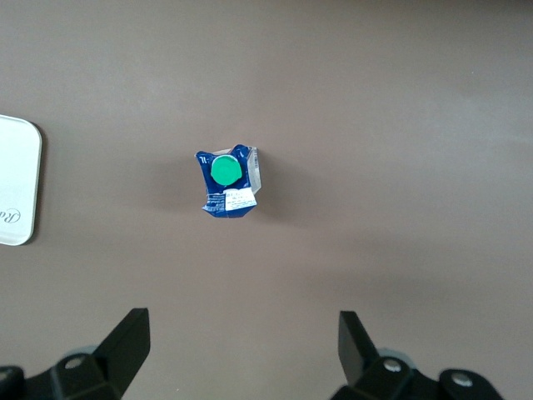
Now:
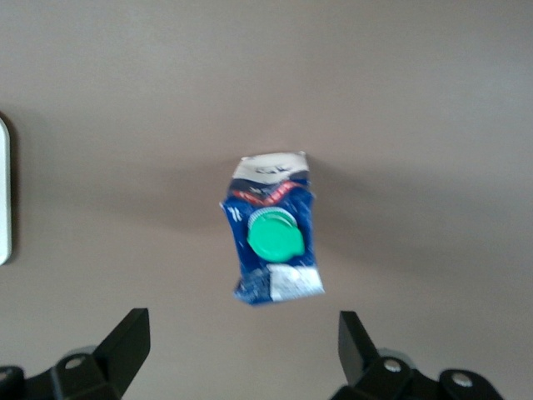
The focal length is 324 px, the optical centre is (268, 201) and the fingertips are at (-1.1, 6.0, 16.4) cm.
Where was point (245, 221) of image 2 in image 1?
[209, 163]
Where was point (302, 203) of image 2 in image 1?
[241, 154]
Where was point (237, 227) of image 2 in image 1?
[205, 168]
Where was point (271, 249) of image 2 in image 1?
[224, 177]
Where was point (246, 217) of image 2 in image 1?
[209, 161]
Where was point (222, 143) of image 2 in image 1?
[197, 143]
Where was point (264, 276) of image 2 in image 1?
[221, 197]
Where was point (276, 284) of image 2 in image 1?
[228, 201]
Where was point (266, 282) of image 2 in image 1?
[223, 200]
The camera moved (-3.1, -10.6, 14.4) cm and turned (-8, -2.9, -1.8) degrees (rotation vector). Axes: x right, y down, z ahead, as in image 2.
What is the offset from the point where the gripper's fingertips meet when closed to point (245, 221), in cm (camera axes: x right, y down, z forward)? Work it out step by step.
Match in image 1: (209, 163)
Lens distortion: small
With the camera's turn undone = (209, 163) rotated by (8, 2.9, 1.8) degrees = (226, 115)
Shift in y = 115 − 221 = -106 px
Pixels from centre = 115 − 201 = -86 px
Depth = (focal length × move down − pixels from centre × move ahead) ÷ shift = (324 × (-10.6) − (-86) × 14.4) ÷ (-106) = (-3434.4 − (-1238.4)) ÷ (-106) = -2196 ÷ (-106) = 20.7 cm
Right of the camera = (x − centre x) × depth ÷ focal length = (245 − 268) × 20.7 ÷ 324 = -1.5 cm
Down from the camera = (y − centre y) × depth ÷ focal length = (221 − 201) × 20.7 ÷ 324 = 1.3 cm
From the fingertips = (right, down, depth) − fingertips = (-1.5, 1.3, 20.7) − (-1.1, 6.0, 16.4) = (-0.4, -4.7, 4.3) cm
Is that point where the fingertips would close? no
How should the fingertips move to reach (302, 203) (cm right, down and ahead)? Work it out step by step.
Match in image 1: (241, 154)
Lens distortion: small
With the camera's turn undone = (241, 154) rotated by (8, 2.9, 1.8) degrees = (259, 106)
Shift in y = 106 − 203 = -97 px
Pixels from centre = 106 − 201 = -95 px
Depth = (focal length × move down − pixels from centre × move ahead) ÷ shift = (324 × (-10.6) − (-95) × 14.4) ÷ (-97) = (-3434.4 − (-1368)) ÷ (-97) = -2066.4 ÷ (-97) = 21.3 cm
Right of the camera = (x − centre x) × depth ÷ focal length = (302 − 268) × 21.3 ÷ 324 = 2.2 cm
Down from the camera = (y − centre y) × depth ÷ focal length = (203 − 201) × 21.3 ÷ 324 = 0.1 cm
From the fingertips = (right, down, depth) − fingertips = (2.2, 0.1, 21.3) − (-1.1, 6.0, 16.4) = (3.3, -5.9, 4.9) cm
Is that point where the fingertips would close? no
